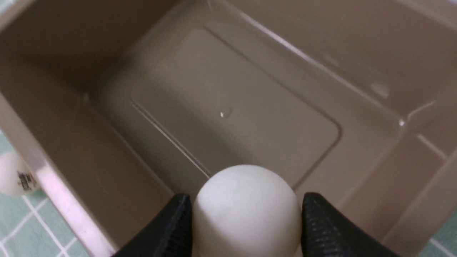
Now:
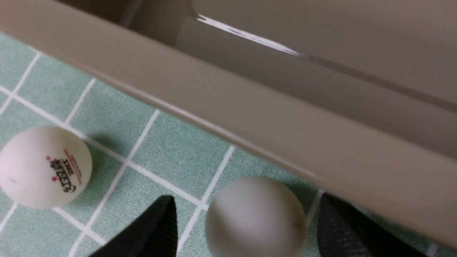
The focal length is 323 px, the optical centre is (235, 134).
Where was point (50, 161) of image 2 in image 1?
[19, 174]
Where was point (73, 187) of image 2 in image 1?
[30, 188]
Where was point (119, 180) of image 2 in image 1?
hidden
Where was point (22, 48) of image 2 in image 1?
hidden
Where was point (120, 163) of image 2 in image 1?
hidden
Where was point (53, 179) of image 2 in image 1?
[18, 183]
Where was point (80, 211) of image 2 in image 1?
[33, 201]
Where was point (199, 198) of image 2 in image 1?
hidden
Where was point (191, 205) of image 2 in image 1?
hidden
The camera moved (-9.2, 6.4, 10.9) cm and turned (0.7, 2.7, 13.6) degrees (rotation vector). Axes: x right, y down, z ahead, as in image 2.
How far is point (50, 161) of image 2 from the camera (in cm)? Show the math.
In image 1: (19, 174)
Lens distortion: small
With the camera's turn undone = (19, 174) rotated by (-0.7, -2.7, -13.6) degrees = (13, 233)
Parallax in y = 233 - 161 = 72 px
Pixels from centre = 233 - 134 = 99 px
Depth = (focal length * move down - pixels from centre * move ahead) / parallax = (323 * 6.4 - 99 * 10.9) / 72 = (2067.2 - 1079.1) / 72 = 988.1 / 72 = 13.7 cm
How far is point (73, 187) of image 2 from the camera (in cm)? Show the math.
In image 1: (30, 188)
Lens distortion: small
With the camera's turn undone = (30, 188) rotated by (-0.7, -2.7, -13.6) degrees = (27, 244)
Parallax in y = 244 - 187 = 57 px
Pixels from centre = 244 - 134 = 110 px
Depth = (focal length * move down - pixels from centre * move ahead) / parallax = (323 * 6.4 - 110 * 10.9) / 57 = (2067.2 - 1199) / 57 = 868.2 / 57 = 15.2 cm
